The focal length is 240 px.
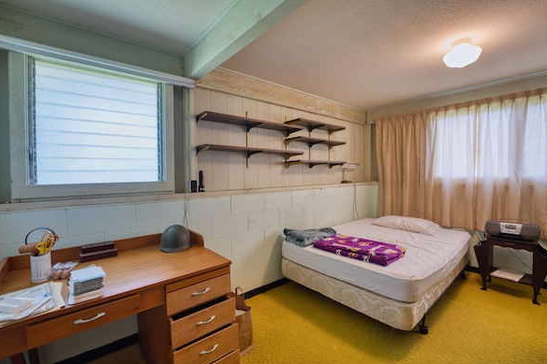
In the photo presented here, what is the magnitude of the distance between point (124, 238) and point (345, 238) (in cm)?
216

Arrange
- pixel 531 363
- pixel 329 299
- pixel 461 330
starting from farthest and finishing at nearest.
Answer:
pixel 329 299 > pixel 461 330 > pixel 531 363

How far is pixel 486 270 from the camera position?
8.97 feet

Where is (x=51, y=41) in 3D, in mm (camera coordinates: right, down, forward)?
(-1518, -964, 1632)

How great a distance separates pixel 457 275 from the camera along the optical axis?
9.01 feet

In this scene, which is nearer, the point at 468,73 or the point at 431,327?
the point at 431,327

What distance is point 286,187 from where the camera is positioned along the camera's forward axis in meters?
3.02

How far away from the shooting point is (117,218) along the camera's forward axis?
71.9 inches

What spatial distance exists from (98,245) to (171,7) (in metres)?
1.67

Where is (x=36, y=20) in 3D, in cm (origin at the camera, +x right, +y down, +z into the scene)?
(-158, -108, 159)

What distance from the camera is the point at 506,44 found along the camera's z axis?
2041mm

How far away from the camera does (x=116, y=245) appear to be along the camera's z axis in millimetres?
1763

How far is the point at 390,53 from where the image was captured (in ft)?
7.18

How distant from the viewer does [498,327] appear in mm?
2089

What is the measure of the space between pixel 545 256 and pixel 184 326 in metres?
3.43

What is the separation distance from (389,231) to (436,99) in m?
2.08

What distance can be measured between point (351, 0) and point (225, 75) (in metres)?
1.38

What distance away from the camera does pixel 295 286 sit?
9.38 ft

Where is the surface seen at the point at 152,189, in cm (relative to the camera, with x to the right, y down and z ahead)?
(-103, 6, 203)

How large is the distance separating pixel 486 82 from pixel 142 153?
13.2 feet

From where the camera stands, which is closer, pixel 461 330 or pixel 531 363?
pixel 531 363

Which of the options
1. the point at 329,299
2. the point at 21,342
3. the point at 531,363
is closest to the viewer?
the point at 21,342

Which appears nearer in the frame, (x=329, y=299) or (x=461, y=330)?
(x=461, y=330)
